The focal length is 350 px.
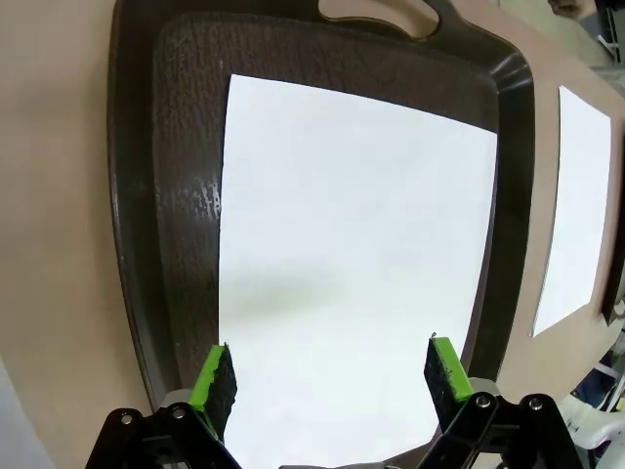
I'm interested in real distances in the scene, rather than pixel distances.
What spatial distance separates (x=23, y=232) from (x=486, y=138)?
312mm

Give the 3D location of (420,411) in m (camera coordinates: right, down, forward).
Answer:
(0.099, 0.161, 0.287)

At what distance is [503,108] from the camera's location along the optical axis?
0.246 m

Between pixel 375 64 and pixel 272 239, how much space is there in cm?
12.0

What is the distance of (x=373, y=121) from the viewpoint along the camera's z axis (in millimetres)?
200

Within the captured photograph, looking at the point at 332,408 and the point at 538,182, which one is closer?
the point at 332,408

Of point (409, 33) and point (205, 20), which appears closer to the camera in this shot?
point (205, 20)

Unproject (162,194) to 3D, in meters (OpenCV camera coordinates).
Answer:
(-0.073, -0.020, 0.161)

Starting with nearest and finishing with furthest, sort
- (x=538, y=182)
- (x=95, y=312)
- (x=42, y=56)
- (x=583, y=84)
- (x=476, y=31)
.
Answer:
(x=42, y=56), (x=95, y=312), (x=476, y=31), (x=538, y=182), (x=583, y=84)

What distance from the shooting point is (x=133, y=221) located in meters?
0.151

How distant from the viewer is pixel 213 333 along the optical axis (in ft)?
0.615

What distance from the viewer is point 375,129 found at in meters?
0.201

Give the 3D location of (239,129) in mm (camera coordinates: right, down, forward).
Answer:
(-36, -53, 168)

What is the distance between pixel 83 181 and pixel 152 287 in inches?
2.52

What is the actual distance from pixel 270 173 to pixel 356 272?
0.082 meters

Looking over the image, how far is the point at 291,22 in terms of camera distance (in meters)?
0.167

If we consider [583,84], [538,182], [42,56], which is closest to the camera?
[42,56]

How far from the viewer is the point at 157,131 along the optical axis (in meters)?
0.153

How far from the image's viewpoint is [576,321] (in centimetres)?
44.8

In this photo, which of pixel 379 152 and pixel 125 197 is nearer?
pixel 125 197

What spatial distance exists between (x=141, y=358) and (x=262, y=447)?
11.7cm

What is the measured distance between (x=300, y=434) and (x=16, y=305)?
0.203 m

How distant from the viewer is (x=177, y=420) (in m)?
0.084
